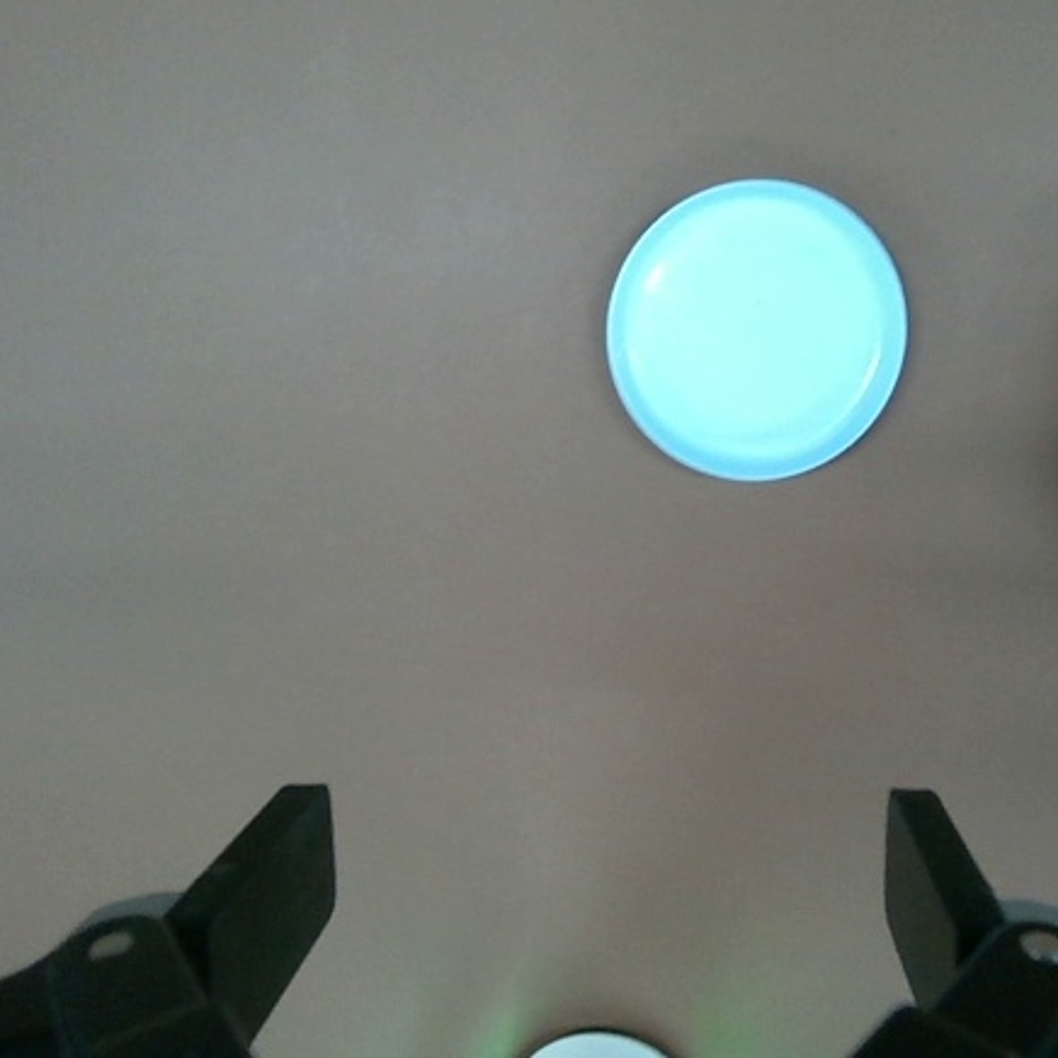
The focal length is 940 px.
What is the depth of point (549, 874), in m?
0.69
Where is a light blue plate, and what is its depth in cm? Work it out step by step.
Position in the image: (760, 316)
Edge pixels: (607, 330), (906, 330)
Size in pixels = 906 - 607 = 299 px
Physical size ≈ 18.6 cm
Depth = focal length × physical size / size in pixels = 940 × 18.6 / 299 = 58.5 cm
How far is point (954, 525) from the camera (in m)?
0.62
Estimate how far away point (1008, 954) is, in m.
0.10
